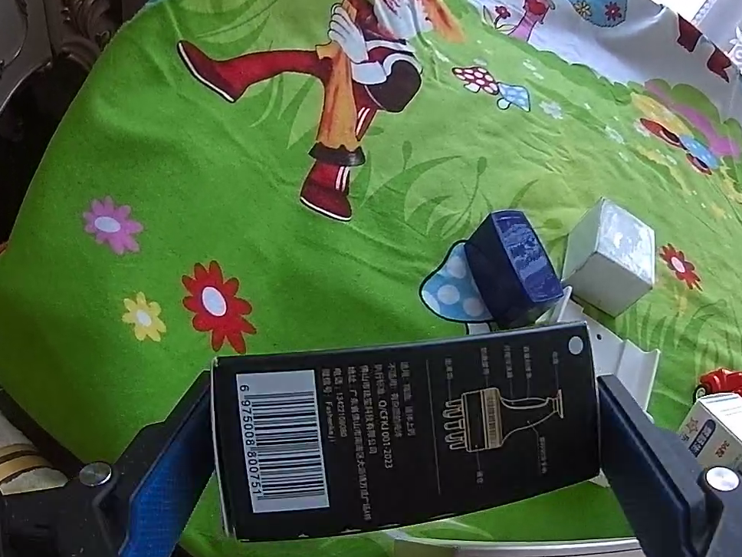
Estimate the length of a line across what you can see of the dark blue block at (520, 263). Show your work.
Physical size ≈ 3.6 cm
Opposite edges: (476, 285), (545, 251)
Size in pixels = √((545 − 476)² + (285 − 251)²) = 77 px
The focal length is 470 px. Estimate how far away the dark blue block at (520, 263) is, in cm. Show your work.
Distance = focal length × physical size / size in pixels = 470 × 3.6 / 77 = 22.0 cm
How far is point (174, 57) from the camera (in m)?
0.18
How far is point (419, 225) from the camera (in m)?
0.23
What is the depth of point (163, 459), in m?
0.07
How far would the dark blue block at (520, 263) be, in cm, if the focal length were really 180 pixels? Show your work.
Distance = focal length × physical size / size in pixels = 180 × 3.6 / 77 = 8.4 cm
